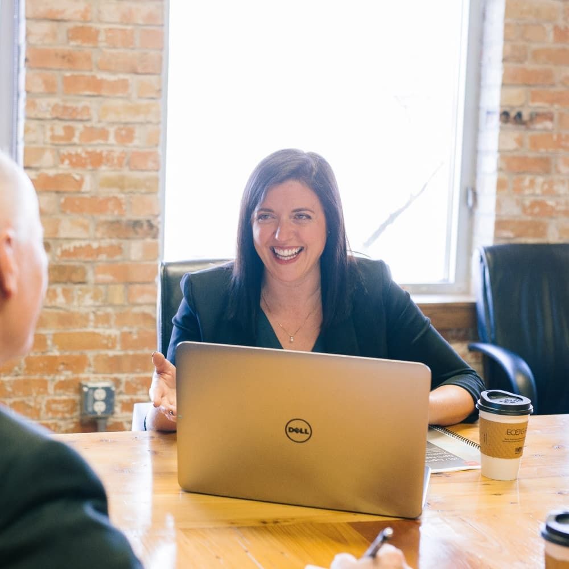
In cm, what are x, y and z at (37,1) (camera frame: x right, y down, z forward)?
(-81, -93, 269)

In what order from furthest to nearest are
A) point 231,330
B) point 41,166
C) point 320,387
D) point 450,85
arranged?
point 450,85
point 41,166
point 231,330
point 320,387

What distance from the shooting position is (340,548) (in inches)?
46.4

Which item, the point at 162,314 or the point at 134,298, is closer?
the point at 162,314

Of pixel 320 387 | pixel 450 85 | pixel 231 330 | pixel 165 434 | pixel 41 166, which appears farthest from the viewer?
pixel 450 85

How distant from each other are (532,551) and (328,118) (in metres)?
2.28

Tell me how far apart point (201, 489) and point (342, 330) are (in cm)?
77

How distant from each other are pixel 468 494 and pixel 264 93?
6.83 ft

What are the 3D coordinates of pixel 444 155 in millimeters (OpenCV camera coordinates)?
(654, -528, 3352)

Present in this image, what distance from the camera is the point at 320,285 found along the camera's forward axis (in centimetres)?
213

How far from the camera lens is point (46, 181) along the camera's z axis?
277 centimetres

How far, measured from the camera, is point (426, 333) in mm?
2076

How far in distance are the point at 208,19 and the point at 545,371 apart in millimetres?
1773

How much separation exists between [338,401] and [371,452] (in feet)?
0.31

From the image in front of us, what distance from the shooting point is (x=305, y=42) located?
3.14m

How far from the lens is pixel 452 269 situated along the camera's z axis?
3391mm

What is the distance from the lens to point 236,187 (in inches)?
123

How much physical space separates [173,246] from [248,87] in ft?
2.19

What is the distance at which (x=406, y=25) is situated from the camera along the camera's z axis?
3.23 m

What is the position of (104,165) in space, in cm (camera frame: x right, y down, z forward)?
(-62, -41, 280)

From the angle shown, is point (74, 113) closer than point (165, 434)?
No

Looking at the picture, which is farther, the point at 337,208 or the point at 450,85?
the point at 450,85

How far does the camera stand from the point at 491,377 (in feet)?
9.64
